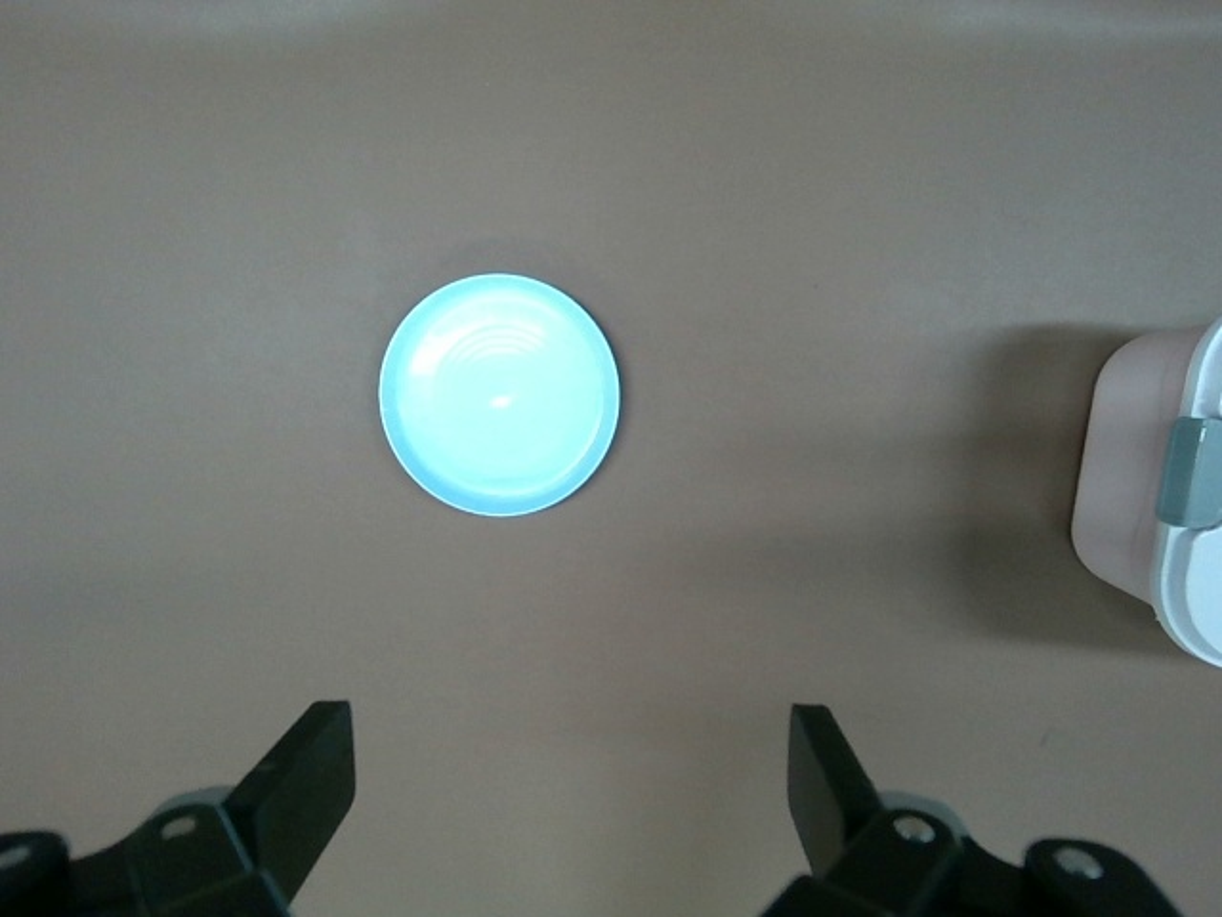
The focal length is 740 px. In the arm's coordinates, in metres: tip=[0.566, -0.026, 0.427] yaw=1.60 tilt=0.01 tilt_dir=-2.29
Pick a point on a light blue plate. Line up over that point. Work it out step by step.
Light blue plate: at (499, 390)
Where the gripper would land: (610, 501)
Gap right in the image: about -0.085 m
Gap up in the image: about 0.090 m
Image right, in the arm's axes = (cos(yaw), sin(yaw)) = (cos(1.60), sin(1.60)) = (-0.029, 1.000)
Image up, in the arm's axes = (-sin(yaw), cos(yaw)) = (-1.000, -0.029)
Move = gap right * image right + gap up * image up = -0.085 * (-0.029, 1.000) + 0.090 * (-1.000, -0.029) = (-0.088, -0.088) m
New position = tip + move = (0.566, -0.026) + (-0.088, -0.088) = (0.478, -0.114) m
Length of the move = sqrt((-0.088)^2 + (-0.088)^2) = 0.124 m
Lined up to begin with (within 0.02 m)? 0.124 >= 0.02, so no
